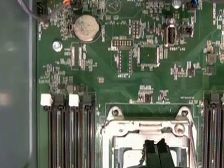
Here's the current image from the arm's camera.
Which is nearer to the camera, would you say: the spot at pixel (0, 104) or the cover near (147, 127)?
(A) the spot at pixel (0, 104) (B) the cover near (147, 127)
A
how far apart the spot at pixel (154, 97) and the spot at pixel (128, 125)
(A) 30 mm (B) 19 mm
A
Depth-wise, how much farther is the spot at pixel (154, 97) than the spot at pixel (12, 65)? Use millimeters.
27 mm
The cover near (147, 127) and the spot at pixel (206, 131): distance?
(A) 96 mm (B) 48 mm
B
